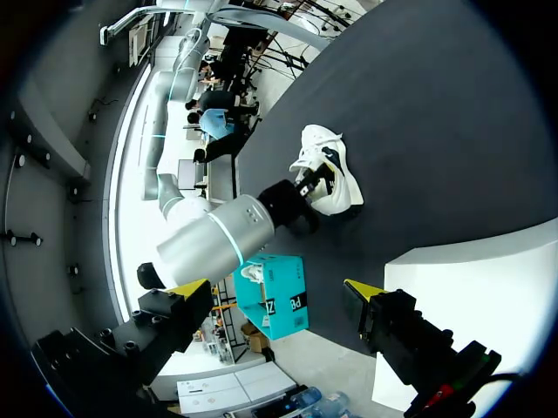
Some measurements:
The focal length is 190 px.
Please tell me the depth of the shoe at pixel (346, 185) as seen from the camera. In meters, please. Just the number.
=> 0.41
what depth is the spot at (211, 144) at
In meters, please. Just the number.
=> 2.08
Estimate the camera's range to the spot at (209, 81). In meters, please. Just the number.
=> 2.59
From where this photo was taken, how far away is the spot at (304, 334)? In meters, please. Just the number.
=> 1.86
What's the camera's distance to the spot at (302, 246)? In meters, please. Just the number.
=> 0.63
